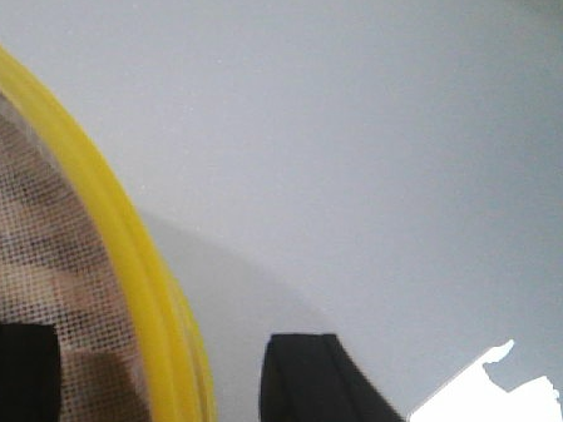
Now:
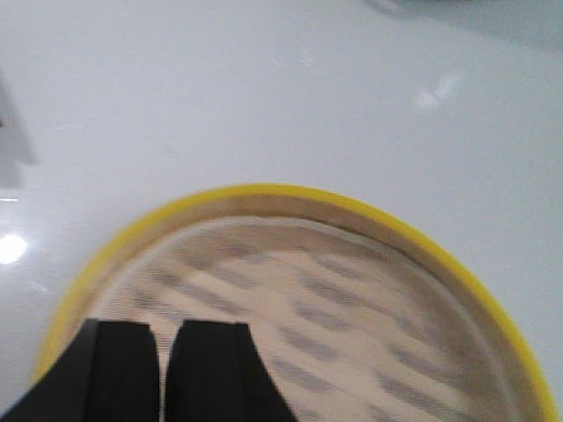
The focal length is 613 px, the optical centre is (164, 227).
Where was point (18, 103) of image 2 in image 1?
out of view
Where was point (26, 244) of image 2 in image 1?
out of view
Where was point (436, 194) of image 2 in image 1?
out of view
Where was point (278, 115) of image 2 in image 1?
out of view
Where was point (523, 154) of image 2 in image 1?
out of view
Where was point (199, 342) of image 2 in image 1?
on the gripper
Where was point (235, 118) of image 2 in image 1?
out of view
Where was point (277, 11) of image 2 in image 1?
out of view
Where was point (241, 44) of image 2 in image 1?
out of view
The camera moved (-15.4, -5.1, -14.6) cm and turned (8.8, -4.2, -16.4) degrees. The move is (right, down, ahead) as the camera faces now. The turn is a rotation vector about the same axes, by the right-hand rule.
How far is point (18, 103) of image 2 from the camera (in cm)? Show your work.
Same point in image 1: out of view, so can't triangulate
Depth by eye ≈ 46.0 cm
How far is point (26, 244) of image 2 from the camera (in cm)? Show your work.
Same point in image 1: out of view, so can't triangulate
Depth by eye ≈ 41.7 cm
